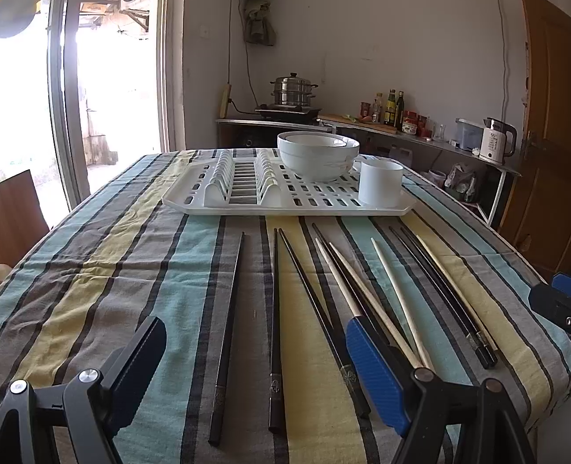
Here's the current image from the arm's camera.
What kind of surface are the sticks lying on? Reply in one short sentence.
They are lying on a table surface with multicoloured stripes.

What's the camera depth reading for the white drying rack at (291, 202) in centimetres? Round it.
40 cm

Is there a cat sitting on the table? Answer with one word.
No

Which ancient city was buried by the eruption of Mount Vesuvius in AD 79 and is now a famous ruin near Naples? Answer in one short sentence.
The city was Pompeii.

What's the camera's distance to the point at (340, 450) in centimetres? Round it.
11 cm

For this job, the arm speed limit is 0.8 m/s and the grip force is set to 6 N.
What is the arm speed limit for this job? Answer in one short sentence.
The arm speed limit is 0.8 m/s.

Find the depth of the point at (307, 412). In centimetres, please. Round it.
14 cm

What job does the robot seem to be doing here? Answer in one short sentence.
It seems to be picking up chopsticks, perhaps to put them in the rack.

